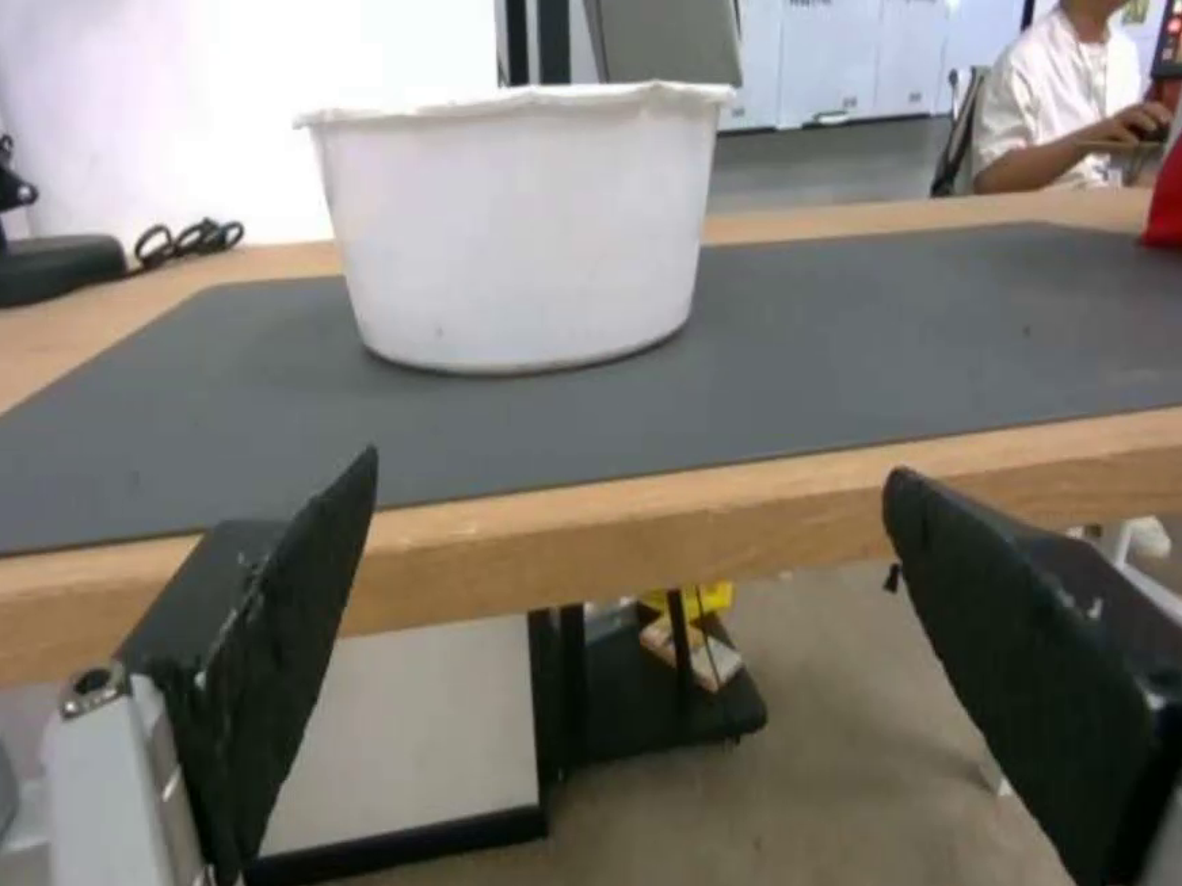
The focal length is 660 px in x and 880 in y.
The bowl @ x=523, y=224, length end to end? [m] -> ~0.192 meters
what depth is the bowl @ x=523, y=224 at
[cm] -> ~29.2 centimeters
